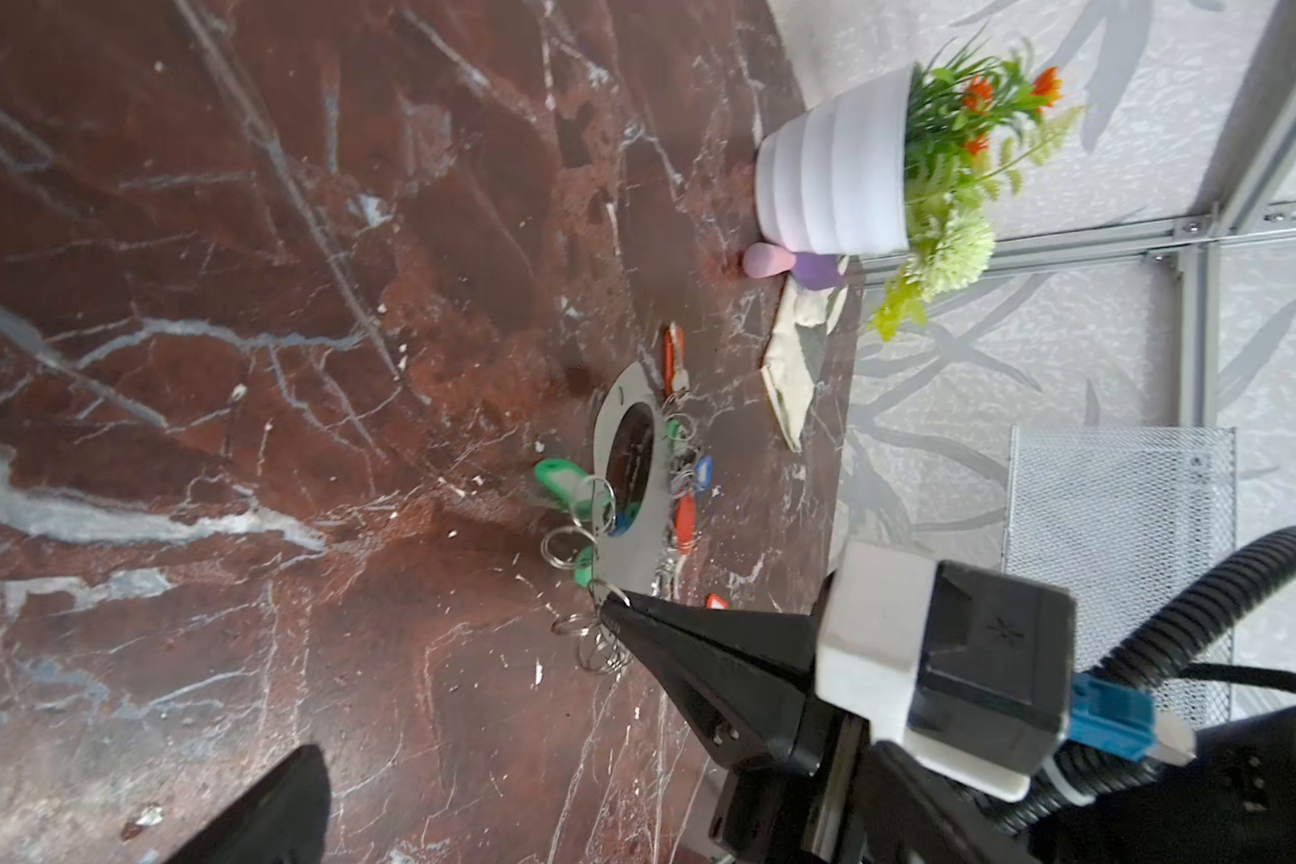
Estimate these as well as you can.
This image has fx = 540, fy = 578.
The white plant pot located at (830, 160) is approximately 12 centimetres in width.
